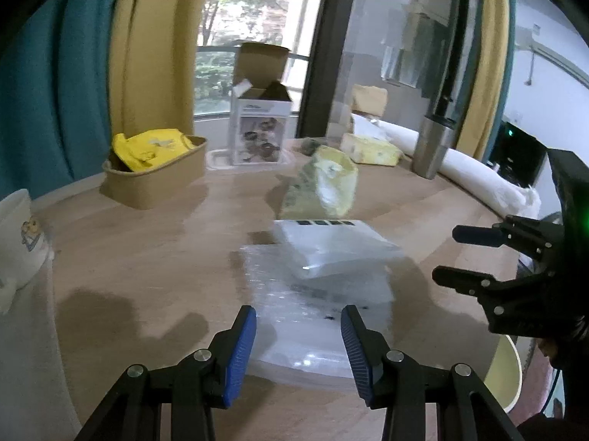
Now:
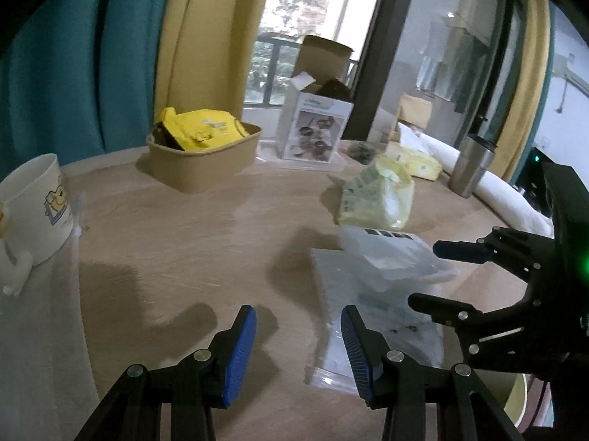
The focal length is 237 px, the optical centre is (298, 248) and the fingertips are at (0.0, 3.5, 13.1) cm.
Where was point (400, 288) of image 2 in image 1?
[339, 273]
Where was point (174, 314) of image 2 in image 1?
[131, 318]
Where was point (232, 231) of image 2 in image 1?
[181, 239]
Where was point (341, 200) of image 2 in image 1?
[284, 197]
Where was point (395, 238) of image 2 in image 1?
[332, 226]
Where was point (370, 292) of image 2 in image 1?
[298, 280]
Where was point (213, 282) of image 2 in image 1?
[163, 287]
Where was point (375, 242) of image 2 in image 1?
[307, 232]
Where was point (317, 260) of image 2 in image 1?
[247, 256]
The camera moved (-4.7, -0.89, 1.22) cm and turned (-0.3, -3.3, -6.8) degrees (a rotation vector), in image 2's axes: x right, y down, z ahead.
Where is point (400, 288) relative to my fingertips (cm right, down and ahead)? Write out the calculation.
Match in image 1: (339, 273)
Lens distortion: too large to triangulate
Depth by eye: about 21.5 cm
Right of the camera: about 10.0 cm
Down from the camera: about 3.8 cm
From the fingertips = (right, down, depth) - fingertips = (10.0, 3.8, 21.5) - (0.0, 3.5, 13.1) = (10.0, 0.3, 8.4) cm
Is that point where the fingertips would close? no
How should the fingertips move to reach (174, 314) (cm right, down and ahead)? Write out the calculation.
Match in image 1: (131, 318)
Lens distortion: too large to triangulate
Depth by eye: about 15.3 cm
Right of the camera: about -9.1 cm
Down from the camera: about 4.8 cm
From the fingertips = (right, down, depth) - fingertips = (-9.1, 4.8, 15.3) - (0.0, 3.5, 13.1) = (-9.1, 1.3, 2.2) cm
Is that point where the fingertips would close? no
